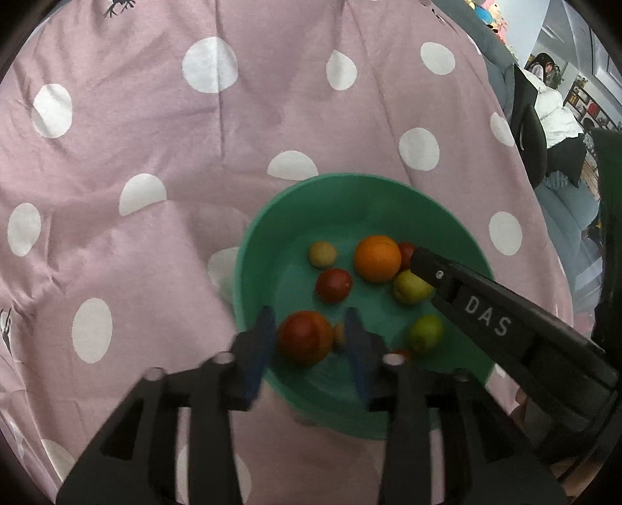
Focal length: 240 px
**Question:** Would you mind estimating how wide the red round fruit located at column 333, row 284 is? Report lengths in centimetres. Number only.
**Answer:** 2.8

**Question:** farther from camera: the red round fruit located at column 333, row 284 or the white circle located at column 504, row 228?
**Answer:** white circle

**Question:** How far does the camera sit from the green bowl? Report lengths in centimetres. Number only.
**Answer:** 21.9

